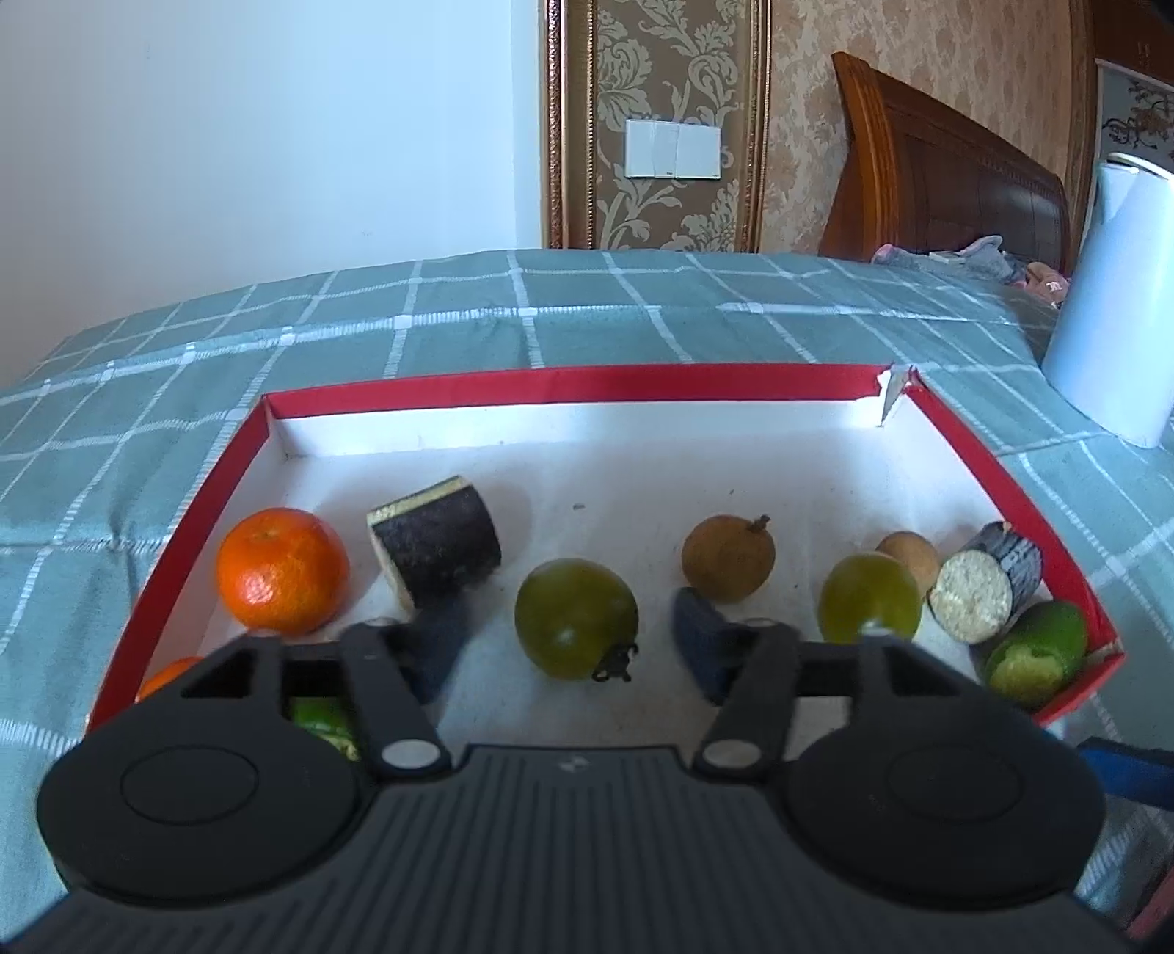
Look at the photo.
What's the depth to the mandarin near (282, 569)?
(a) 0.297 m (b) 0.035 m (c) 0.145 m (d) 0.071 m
c

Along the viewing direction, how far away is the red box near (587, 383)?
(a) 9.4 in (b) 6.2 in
a

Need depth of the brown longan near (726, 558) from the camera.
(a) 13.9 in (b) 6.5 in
b

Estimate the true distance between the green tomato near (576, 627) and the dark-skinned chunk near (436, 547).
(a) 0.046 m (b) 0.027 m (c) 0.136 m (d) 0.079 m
a

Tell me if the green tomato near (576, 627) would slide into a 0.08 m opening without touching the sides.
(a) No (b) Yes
b

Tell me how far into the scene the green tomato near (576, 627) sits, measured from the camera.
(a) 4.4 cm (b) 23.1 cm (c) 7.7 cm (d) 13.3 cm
d

